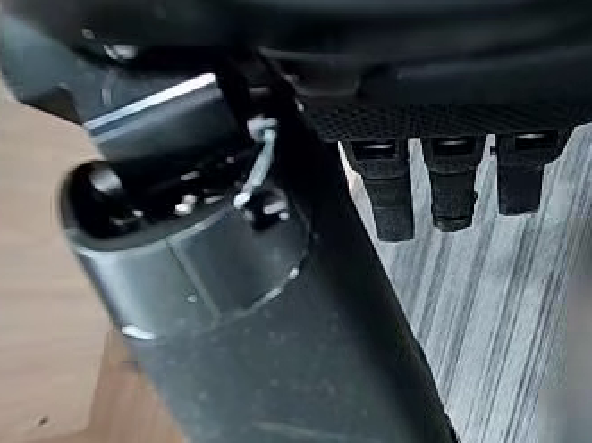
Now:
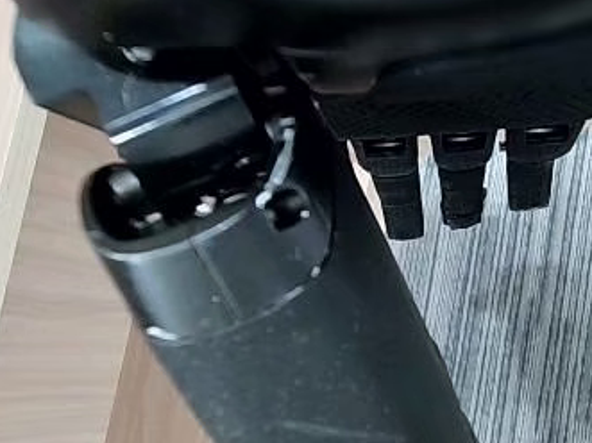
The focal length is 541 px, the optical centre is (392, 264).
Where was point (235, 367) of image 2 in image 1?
on the gripper
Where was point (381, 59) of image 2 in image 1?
on the gripper
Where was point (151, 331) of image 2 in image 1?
on the gripper
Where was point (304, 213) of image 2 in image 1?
moved
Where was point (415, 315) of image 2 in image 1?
on the gripper
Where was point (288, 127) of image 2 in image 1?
moved
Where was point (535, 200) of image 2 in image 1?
on the gripper
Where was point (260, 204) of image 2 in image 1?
moved
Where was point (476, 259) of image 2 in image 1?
hidden
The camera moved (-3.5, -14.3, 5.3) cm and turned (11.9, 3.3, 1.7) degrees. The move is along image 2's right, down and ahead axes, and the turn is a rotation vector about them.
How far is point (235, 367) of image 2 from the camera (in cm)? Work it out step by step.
Match in image 1: it moves with the camera, so can't triangulate
Depth by eye ~ 6.7 cm
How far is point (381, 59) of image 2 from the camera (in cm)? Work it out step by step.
Match in image 1: it moves with the camera, so can't triangulate
Depth by eye ~ 5.5 cm
